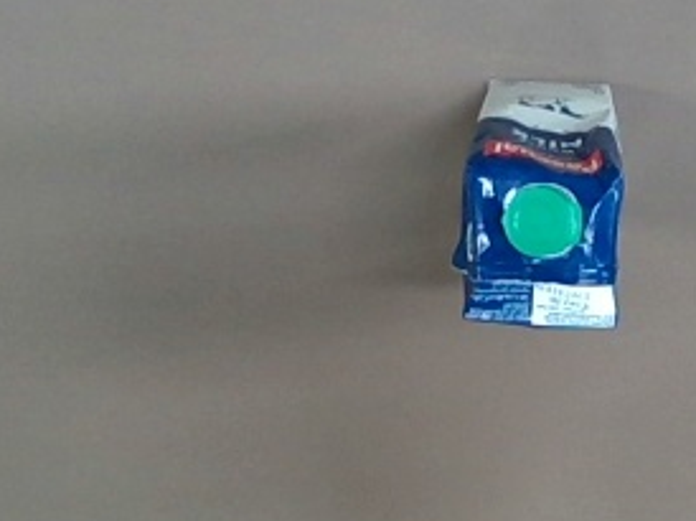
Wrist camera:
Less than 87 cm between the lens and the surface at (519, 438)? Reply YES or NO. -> YES
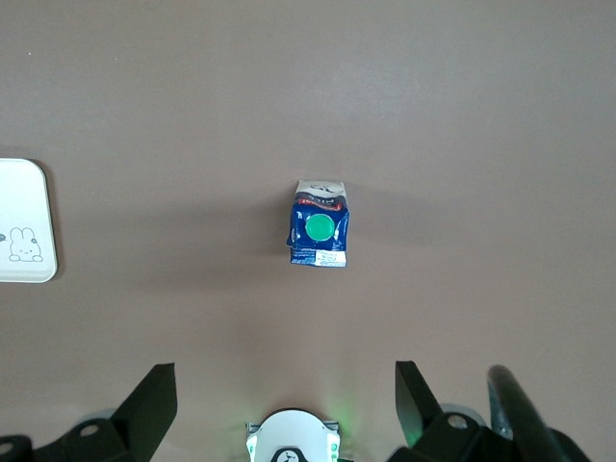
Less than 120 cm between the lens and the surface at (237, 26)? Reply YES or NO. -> YES
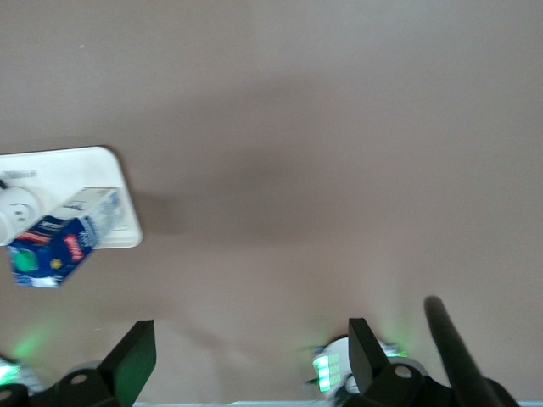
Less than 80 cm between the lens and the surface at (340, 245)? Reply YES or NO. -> YES
